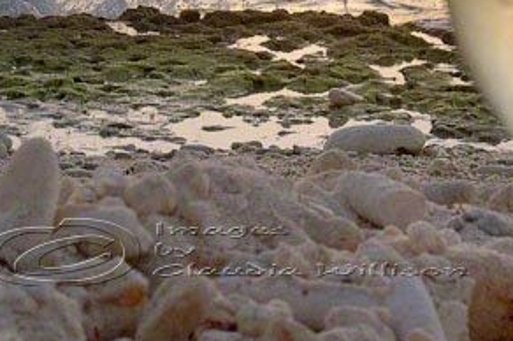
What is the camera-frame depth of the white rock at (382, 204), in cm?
64.9
